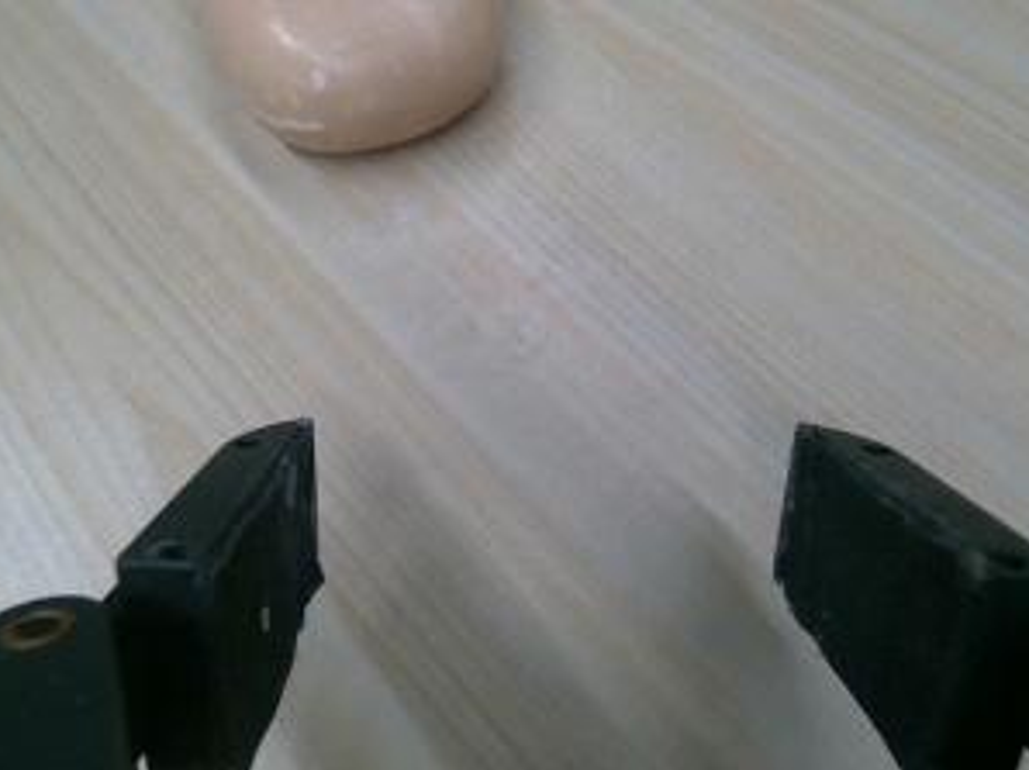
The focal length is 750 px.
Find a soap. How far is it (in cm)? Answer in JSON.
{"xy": [353, 63], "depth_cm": 12.7}
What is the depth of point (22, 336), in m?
0.140
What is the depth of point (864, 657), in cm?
8.1
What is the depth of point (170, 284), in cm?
14.1
